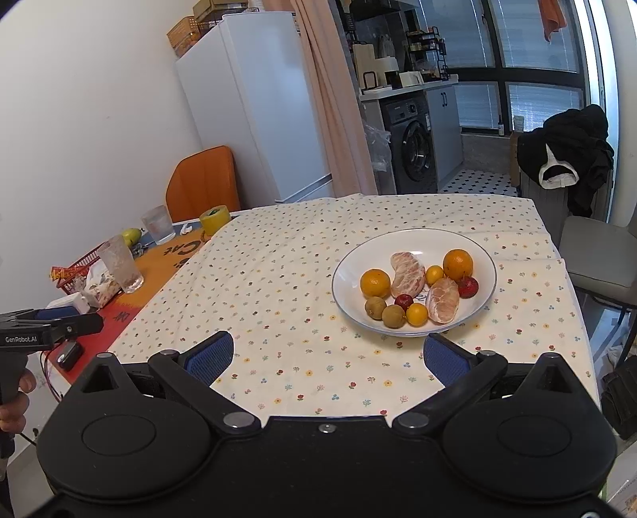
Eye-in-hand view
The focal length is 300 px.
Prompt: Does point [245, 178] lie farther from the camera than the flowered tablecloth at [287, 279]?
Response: yes

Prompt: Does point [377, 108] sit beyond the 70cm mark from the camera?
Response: yes

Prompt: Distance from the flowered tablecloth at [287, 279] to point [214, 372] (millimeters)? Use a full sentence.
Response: A string stretched from point [214, 372] to the flowered tablecloth at [287, 279] would measure 376mm.

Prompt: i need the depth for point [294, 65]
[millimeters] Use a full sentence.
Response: In camera coordinates, point [294, 65] has a depth of 1102mm.

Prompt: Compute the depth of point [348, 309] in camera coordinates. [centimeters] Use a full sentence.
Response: The z-distance from the camera to point [348, 309] is 34.6cm.

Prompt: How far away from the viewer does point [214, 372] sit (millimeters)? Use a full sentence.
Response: From the viewpoint of this photo, point [214, 372] is 108mm away.

